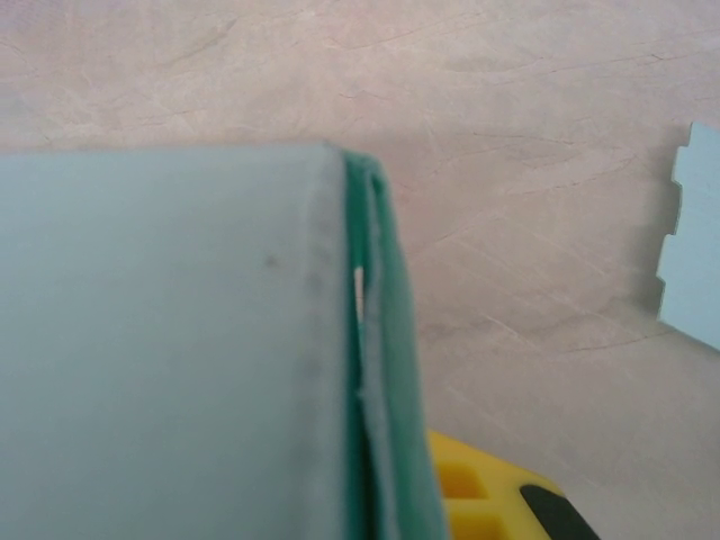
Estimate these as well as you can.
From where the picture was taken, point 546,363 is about 174 mm away.
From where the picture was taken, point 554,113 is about 221 mm away.
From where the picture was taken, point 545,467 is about 160 mm away.
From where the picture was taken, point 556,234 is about 195 mm away.
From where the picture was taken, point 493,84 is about 236 mm away.
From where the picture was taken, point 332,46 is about 273 mm away.
